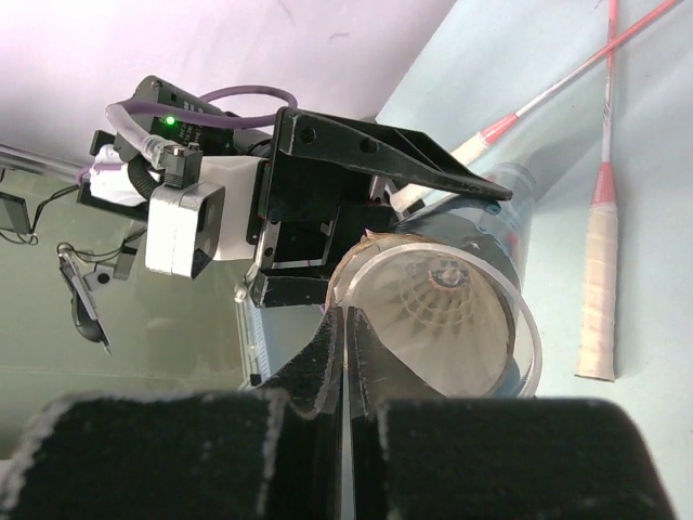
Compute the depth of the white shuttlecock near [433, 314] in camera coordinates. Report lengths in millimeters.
Approx. 173 mm.
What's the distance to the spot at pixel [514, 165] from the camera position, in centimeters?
Approx. 50.3 cm.
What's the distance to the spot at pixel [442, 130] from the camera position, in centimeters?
Approx. 63.1 cm.
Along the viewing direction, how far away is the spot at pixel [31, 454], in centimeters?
Approx. 3.2 cm.
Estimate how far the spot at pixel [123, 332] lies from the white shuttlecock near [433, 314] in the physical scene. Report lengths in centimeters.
Approx. 164.7 cm.
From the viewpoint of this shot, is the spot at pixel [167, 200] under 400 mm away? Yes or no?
Yes.
